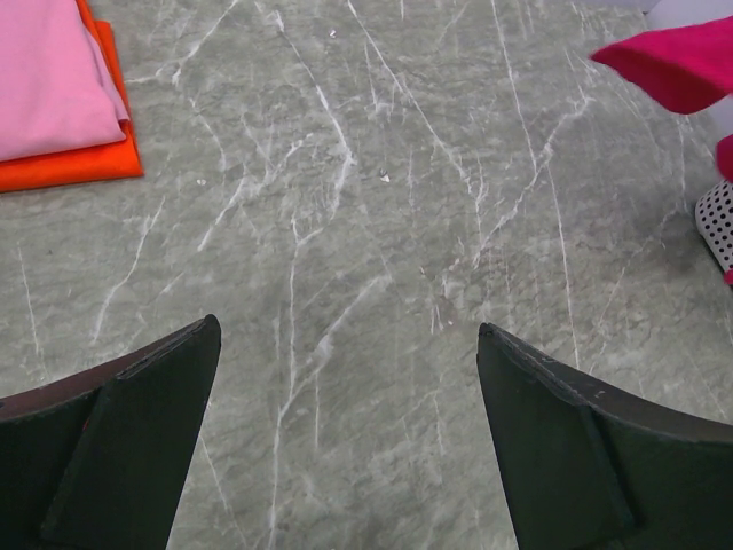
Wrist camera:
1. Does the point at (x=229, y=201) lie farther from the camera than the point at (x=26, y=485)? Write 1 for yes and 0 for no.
1
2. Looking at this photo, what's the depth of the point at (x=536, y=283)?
About 46.3 centimetres.
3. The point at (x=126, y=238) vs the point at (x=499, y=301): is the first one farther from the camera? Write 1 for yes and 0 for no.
0
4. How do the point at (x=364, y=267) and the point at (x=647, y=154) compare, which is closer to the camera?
The point at (x=364, y=267).
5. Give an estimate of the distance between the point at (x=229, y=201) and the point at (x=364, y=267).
Somewhere around 13.3 centimetres.
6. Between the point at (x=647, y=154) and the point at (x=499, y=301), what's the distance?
The distance is about 36.6 centimetres.
